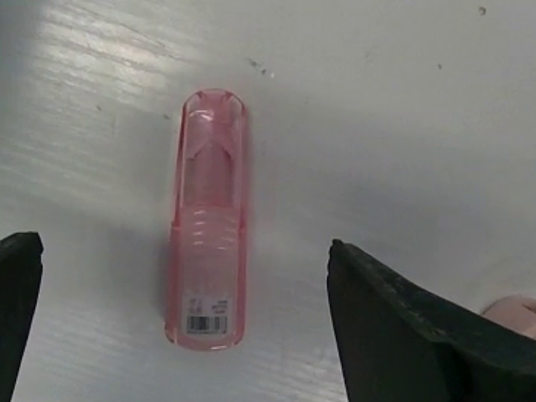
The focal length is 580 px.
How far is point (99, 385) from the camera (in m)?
0.204
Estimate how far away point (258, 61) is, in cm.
19.1
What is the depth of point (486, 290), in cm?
20.5
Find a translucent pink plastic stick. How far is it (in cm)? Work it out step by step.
Position in the image: (211, 189)
Opposite edges: (203, 350), (218, 89)
Span in pixels = √((218 − 203)² + (350 − 89)²) = 261 px
Physical span ≈ 8.6 cm
Distance from the camera = focal length × physical span / span in pixels = 580 × 8.6 / 261 = 19.1 cm
